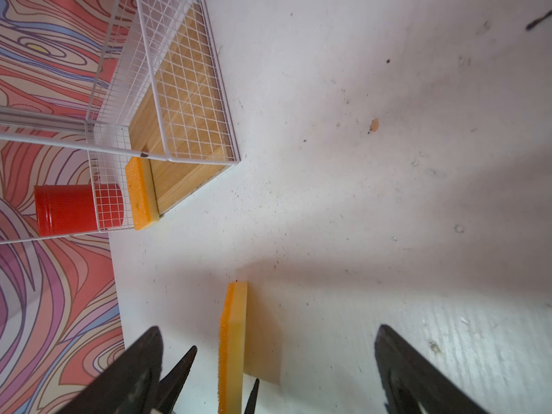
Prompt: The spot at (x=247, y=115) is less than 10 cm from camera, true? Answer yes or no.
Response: no

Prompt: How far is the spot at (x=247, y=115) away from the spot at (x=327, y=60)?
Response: 9.4 cm

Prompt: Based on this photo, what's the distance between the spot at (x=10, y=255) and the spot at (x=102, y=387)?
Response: 83.0 cm

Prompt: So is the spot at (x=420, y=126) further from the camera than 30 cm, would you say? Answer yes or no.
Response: no

